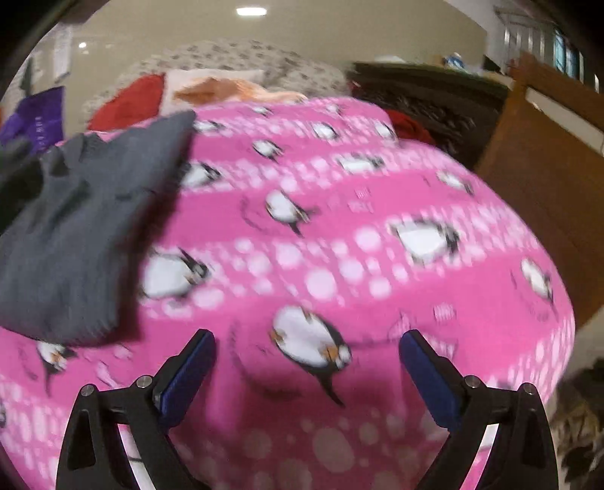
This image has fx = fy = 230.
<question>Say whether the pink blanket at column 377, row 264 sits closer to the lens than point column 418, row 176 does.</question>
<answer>Yes</answer>
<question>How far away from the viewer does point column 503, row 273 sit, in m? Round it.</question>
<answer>Roughly 0.12 meters.</answer>
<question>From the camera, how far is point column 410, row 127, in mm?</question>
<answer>Its depth is about 490 millimeters.</answer>
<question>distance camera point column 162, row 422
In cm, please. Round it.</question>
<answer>The camera is 5 centimeters from point column 162, row 422.</answer>
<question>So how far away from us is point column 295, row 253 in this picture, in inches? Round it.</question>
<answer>Point column 295, row 253 sits about 6 inches away.</answer>
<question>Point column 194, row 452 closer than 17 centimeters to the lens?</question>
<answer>Yes</answer>
